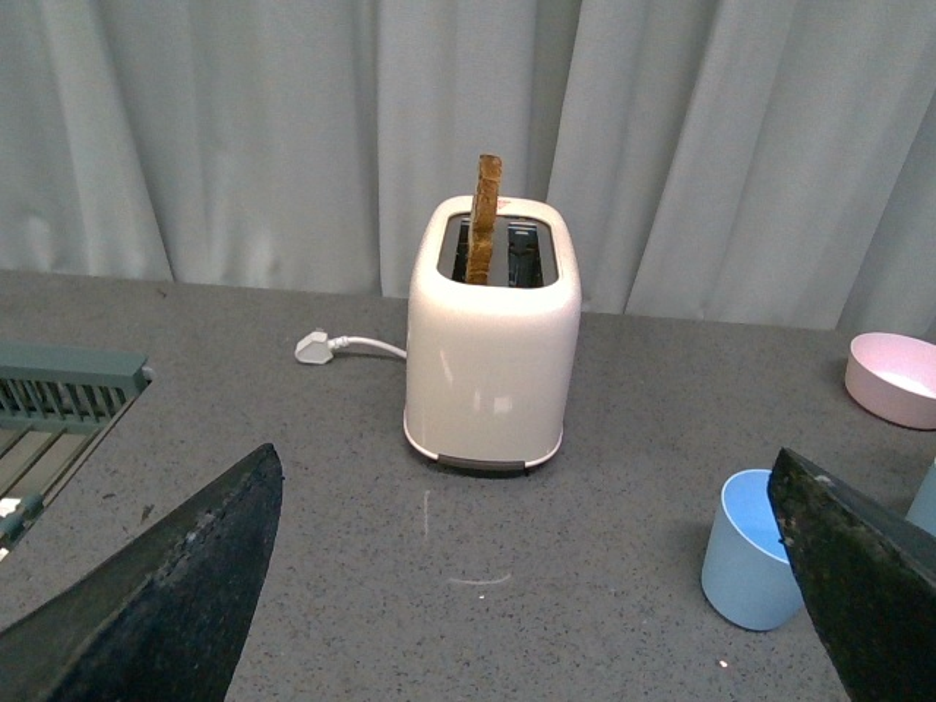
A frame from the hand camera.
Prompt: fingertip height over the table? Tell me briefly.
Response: I'd estimate 11.1 in.

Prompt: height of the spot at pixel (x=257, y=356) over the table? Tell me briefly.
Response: It's 0.0 in up.

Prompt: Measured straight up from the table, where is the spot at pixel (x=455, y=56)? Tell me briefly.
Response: Its height is 11.1 in.

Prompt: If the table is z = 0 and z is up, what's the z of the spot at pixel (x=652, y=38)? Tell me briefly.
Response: It's 12.2 in up.

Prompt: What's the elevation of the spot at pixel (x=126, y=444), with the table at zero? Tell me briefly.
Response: Its height is 0.0 in.

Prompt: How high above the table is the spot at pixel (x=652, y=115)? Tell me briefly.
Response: Its height is 9.4 in.

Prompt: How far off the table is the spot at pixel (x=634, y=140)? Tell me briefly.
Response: It's 8.4 in up.

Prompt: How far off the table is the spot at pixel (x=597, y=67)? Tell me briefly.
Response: Its height is 11.1 in.

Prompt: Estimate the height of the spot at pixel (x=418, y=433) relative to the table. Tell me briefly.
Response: Its height is 1.4 in.

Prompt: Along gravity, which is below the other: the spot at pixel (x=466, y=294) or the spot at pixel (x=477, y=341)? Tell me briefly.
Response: The spot at pixel (x=477, y=341) is lower.

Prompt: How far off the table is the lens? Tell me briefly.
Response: The camera is at 13.9 in.

